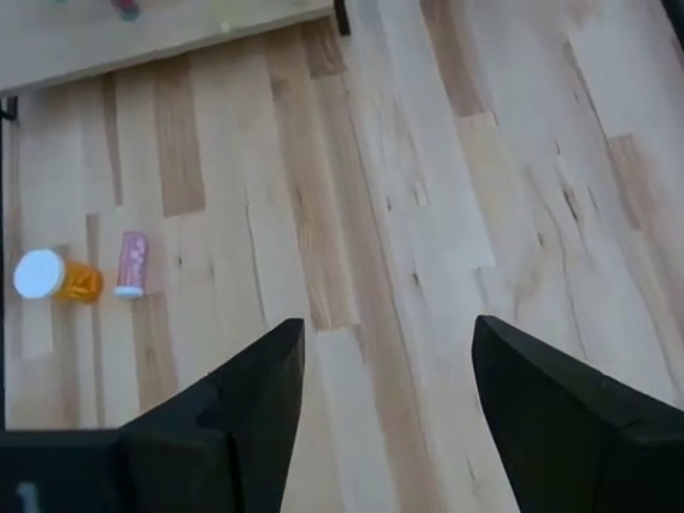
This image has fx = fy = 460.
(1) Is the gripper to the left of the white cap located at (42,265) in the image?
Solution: No.
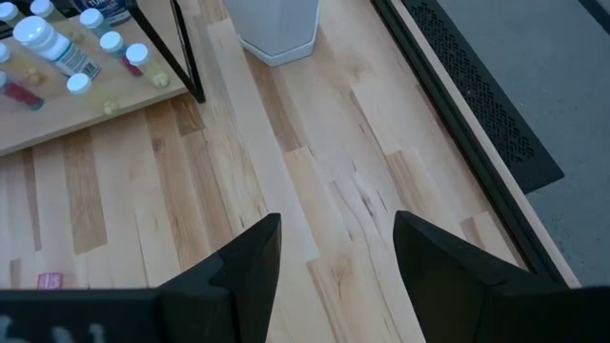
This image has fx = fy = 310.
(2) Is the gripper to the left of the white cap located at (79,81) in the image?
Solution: No.
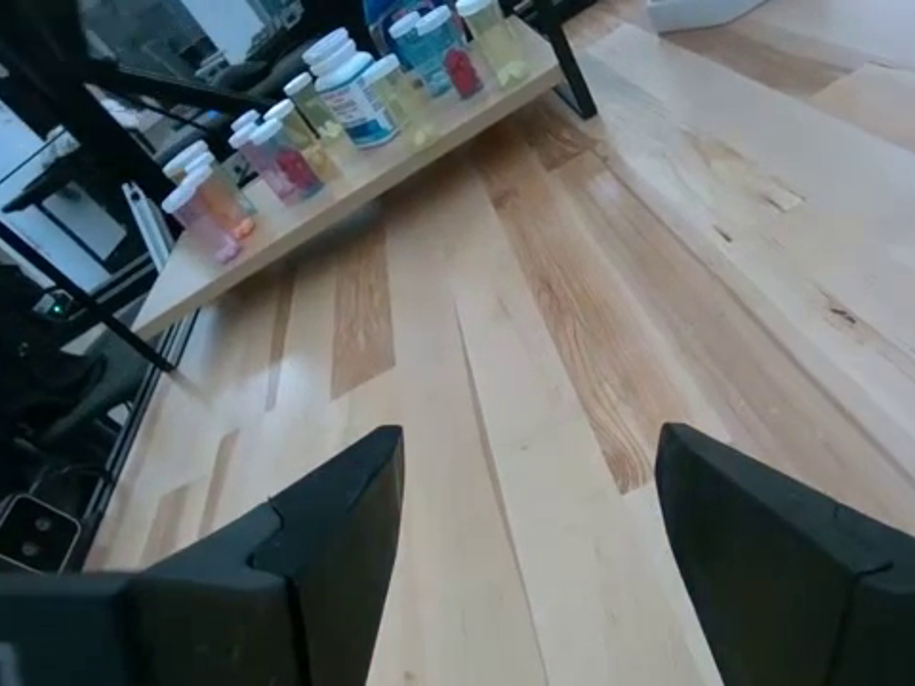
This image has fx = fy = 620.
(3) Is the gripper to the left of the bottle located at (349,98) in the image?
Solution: No.
